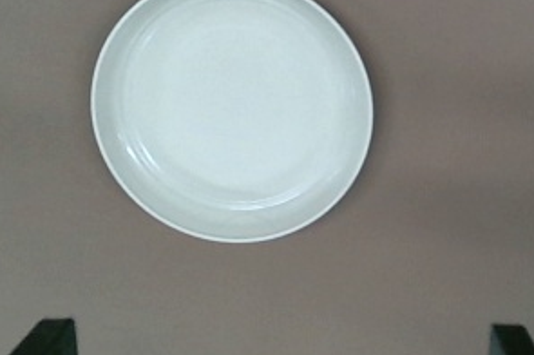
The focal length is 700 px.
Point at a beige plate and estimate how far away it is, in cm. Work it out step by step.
Pixel: (232, 107)
Edge pixels: (91, 108), (373, 108)
Apparent size = 373 − 91 = 282 px
Actual size ≈ 20.2 cm
Distance = focal length × actual size ÷ apparent size = 700 × 20.2 ÷ 282 = 50.1 cm
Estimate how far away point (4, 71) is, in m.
0.52
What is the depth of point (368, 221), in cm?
54.1
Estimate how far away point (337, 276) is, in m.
0.55
